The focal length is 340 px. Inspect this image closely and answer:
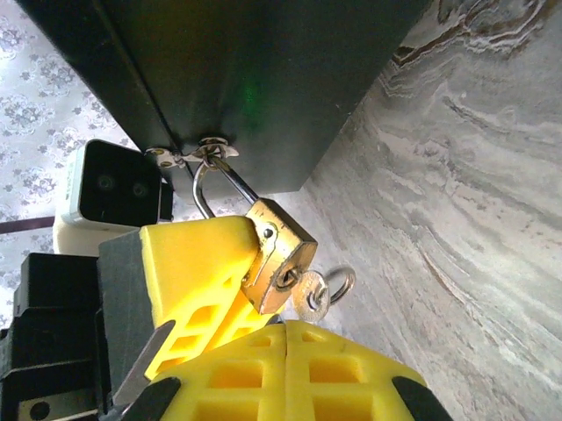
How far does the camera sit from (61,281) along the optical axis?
135mm

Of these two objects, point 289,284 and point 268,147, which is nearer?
point 289,284

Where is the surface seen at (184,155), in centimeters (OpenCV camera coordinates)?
(-4.3, -2.4, 14.9)

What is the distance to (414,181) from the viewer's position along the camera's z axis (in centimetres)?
12.6

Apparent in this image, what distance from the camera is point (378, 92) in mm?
142

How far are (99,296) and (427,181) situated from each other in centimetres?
13.3

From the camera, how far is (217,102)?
115 millimetres

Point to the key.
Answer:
(309, 297)

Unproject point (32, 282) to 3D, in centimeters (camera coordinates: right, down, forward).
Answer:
(-9.5, 2.8, 12.9)

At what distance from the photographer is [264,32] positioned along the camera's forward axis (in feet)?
0.286

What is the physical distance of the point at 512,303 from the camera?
90mm

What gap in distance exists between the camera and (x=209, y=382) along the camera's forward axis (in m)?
0.064

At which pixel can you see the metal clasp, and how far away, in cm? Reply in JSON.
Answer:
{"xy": [209, 150], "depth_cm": 14.5}

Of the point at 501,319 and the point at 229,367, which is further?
the point at 501,319

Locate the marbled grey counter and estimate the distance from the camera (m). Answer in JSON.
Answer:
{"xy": [457, 220], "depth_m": 0.107}

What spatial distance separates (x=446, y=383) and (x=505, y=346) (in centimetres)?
3.8

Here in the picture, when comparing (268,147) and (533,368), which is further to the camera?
(268,147)

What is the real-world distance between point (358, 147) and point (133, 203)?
115mm

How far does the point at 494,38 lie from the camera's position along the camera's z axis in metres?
0.084

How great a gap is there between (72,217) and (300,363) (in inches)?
5.37
